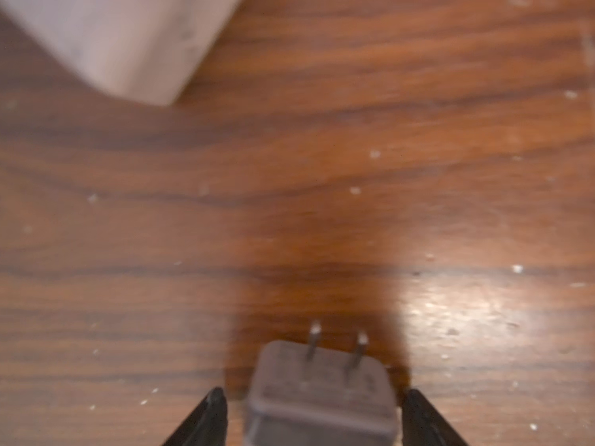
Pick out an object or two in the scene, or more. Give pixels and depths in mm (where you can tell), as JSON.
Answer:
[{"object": "blurred pale block", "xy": [116, 40]}, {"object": "tan plug", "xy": [321, 381], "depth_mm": 74}]

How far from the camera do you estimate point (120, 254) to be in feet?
0.274

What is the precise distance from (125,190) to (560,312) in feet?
0.439

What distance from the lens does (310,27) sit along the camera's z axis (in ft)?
0.209

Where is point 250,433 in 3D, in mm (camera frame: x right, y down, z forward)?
(-12, 51, 67)

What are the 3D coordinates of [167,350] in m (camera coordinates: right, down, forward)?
(-0.044, 0.041, 0.092)

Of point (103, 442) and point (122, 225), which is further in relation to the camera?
point (103, 442)

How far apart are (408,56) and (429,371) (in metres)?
0.088

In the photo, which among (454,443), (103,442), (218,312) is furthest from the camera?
(103,442)

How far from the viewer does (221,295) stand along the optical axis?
0.084 metres

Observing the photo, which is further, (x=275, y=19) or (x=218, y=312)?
(x=218, y=312)

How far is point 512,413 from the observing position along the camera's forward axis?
0.087 m

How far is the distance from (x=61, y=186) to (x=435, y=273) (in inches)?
4.34

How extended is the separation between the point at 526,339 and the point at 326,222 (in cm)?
7.4

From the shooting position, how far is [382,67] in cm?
6.4

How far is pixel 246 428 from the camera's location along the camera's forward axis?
0.221 ft

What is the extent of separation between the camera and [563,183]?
6.7 centimetres

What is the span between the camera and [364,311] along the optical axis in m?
0.082
